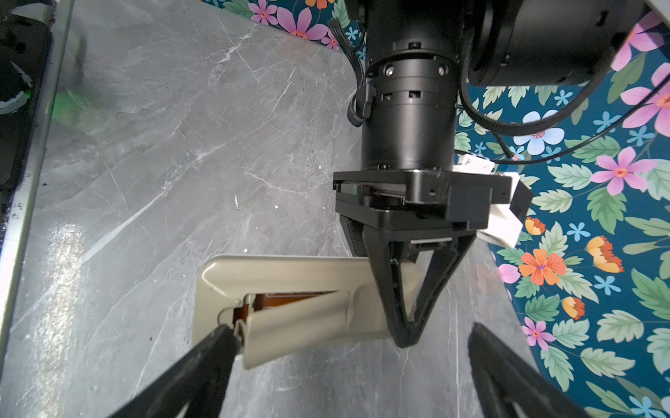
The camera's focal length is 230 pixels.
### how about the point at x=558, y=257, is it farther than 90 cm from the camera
no

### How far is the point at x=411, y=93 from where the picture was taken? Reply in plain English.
Depth: 11.9 cm.

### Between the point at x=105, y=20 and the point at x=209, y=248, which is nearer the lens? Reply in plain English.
The point at x=209, y=248 is in front.

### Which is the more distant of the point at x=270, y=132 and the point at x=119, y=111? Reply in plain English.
The point at x=270, y=132 is further.

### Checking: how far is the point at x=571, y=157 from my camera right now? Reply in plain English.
46.3 cm.

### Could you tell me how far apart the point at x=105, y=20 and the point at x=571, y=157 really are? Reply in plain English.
That's roughly 79.5 cm.

